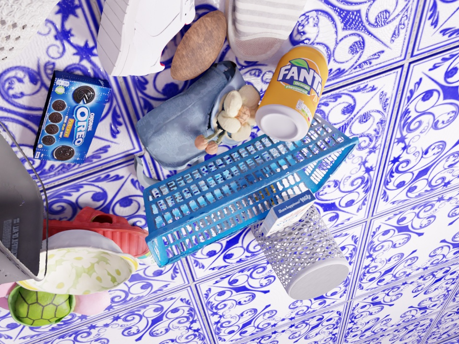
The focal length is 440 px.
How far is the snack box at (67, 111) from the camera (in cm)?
65.9
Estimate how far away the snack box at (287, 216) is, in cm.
84.7
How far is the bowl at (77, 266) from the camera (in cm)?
77.4
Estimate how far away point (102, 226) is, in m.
0.794
